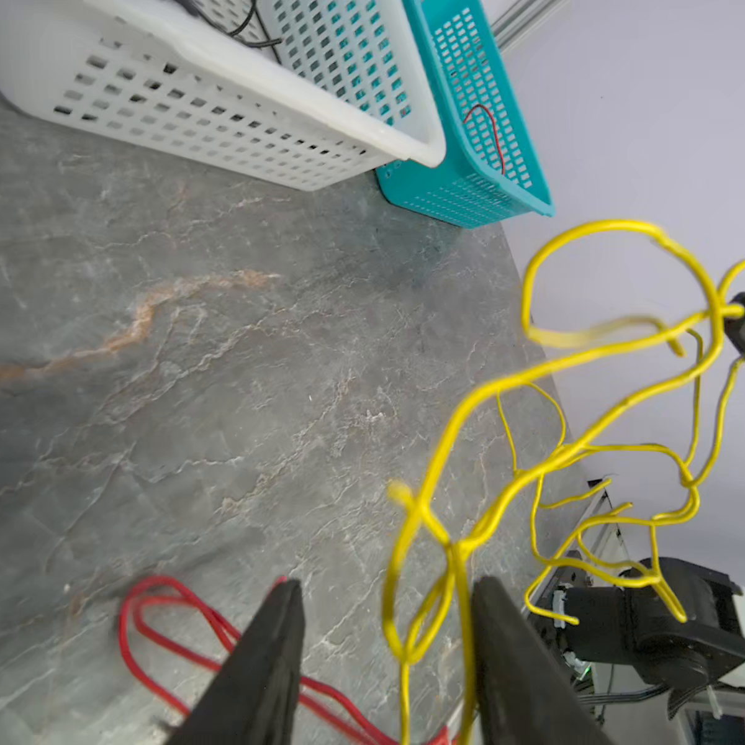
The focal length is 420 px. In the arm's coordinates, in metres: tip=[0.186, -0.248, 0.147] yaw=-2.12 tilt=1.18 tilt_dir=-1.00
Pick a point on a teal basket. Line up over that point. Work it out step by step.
Teal basket: pixel (464, 192)
Going straight down, the gripper lands at: (136, 616)
Gap right in the image ≈ 0.188 m
Gap up in the image ≈ 0.344 m
Image right, in the arm's axes = (cos(yaw), sin(yaw)) = (cos(-2.12), sin(-2.12)) = (-0.522, -0.853)
Image up, in the arm's axes = (-sin(yaw), cos(yaw)) = (0.853, -0.522)
Move = gap right · image right + gap up · image up = 0.188 · (-0.522, -0.853) + 0.344 · (0.853, -0.522) = (0.195, -0.340) m
New position = tip + move = (0.186, -0.248) + (0.195, -0.340) = (0.381, -0.588) m
Distance to move = √(0.195² + (-0.340)²) = 0.392 m
Lined up to begin with (within 0.02 m)? 0.392 ≥ 0.02, so no
